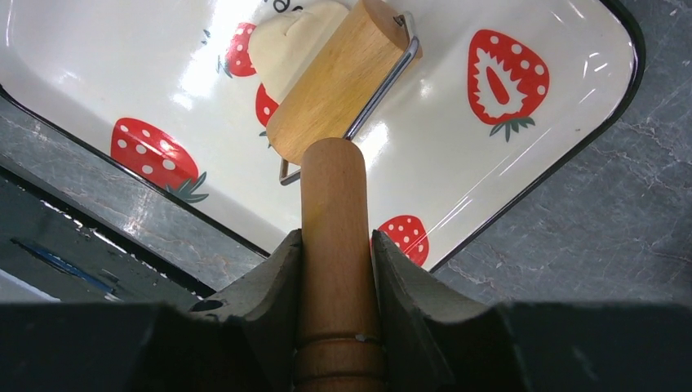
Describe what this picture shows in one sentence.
A gripper holds a wooden roller by its handle over a piece of pale dough on a white tray decorated with red strawberries.
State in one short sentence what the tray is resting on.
The tray is on a grey, marble-patterned surface.
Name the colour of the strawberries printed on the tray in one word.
Red
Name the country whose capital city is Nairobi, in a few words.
Kenya, in East Africa
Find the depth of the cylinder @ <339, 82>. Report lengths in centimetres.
roughly 16.9 centimetres
